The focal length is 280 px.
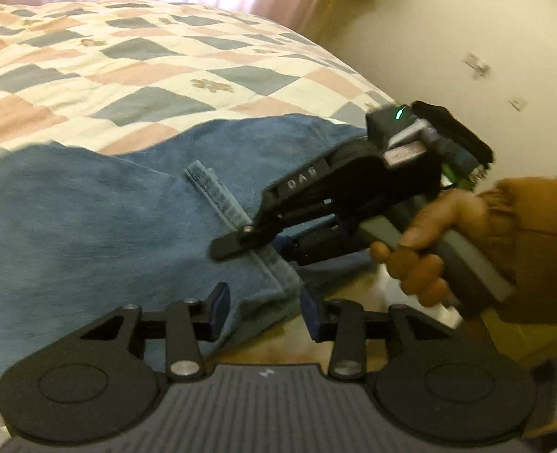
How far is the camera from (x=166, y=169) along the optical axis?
25.6cm

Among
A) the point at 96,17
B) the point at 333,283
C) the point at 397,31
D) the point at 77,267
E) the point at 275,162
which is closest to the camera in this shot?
the point at 77,267

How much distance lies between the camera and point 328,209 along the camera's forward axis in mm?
184

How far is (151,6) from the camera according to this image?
762mm

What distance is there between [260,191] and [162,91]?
10.80 inches

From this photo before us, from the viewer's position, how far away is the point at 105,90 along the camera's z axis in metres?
0.349

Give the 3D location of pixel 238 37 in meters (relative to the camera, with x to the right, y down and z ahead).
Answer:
(-0.130, -0.634, 0.768)

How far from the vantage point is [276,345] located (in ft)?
0.678

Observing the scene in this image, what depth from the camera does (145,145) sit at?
28.4 centimetres

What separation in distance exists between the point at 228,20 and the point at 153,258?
1127 mm

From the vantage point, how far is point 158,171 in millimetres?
251

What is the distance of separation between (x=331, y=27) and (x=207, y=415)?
104.45 inches

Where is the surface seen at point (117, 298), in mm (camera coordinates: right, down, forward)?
(-113, 52, 166)

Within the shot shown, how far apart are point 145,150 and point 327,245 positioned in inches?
8.30

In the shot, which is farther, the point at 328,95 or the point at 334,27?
the point at 334,27

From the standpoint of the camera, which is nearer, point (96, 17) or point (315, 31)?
point (96, 17)

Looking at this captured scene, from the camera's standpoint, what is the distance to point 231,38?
745 mm

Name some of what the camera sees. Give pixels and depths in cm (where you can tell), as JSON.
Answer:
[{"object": "jeans", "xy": [272, 286], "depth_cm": 21.2}, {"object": "orange sleeve", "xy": [532, 226]}, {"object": "pale stitched strip", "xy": [216, 193], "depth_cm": 24.1}]
